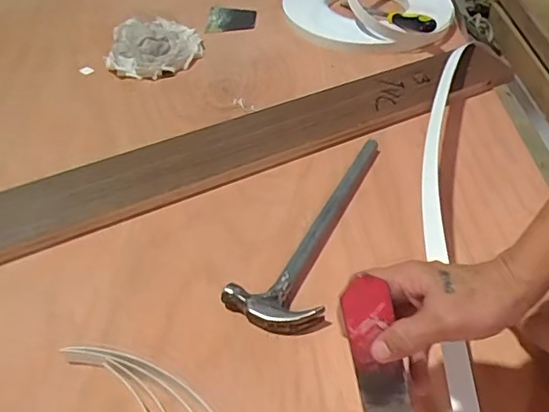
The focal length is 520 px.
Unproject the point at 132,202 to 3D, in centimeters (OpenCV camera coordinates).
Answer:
(-16.9, -0.4, 63.1)

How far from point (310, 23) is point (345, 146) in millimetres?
340

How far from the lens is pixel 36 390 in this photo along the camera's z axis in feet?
1.63

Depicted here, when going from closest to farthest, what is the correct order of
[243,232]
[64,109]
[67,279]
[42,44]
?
[67,279] < [243,232] < [64,109] < [42,44]

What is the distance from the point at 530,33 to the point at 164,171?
128.8 centimetres

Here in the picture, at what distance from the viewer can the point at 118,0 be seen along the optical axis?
104.9 cm

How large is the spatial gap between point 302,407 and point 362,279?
0.545 ft

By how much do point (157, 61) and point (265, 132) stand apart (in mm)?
265

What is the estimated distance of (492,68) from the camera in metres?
0.80

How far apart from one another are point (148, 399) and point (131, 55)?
0.58m

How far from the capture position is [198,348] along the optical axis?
1.710 feet

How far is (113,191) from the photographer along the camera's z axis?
0.64 metres

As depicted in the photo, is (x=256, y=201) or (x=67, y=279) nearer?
(x=67, y=279)

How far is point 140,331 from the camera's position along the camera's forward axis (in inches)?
21.19

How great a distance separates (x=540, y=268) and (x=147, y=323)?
1.226ft

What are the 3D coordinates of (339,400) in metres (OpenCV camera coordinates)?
(0.059, 0.178, 0.481)

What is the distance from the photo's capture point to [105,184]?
65.0 cm

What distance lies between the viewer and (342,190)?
0.64 metres

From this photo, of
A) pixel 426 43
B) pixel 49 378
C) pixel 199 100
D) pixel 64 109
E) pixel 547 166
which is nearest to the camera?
pixel 49 378

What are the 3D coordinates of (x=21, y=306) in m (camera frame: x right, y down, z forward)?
(-0.262, 0.103, 0.554)

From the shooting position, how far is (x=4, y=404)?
488 millimetres

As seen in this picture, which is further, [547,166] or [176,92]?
[547,166]

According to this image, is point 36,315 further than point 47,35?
No
